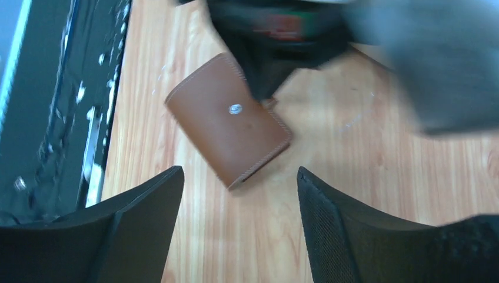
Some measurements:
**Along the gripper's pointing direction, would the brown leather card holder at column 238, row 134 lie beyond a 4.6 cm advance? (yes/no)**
Yes.

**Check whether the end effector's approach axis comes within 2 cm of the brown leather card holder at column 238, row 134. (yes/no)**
No.

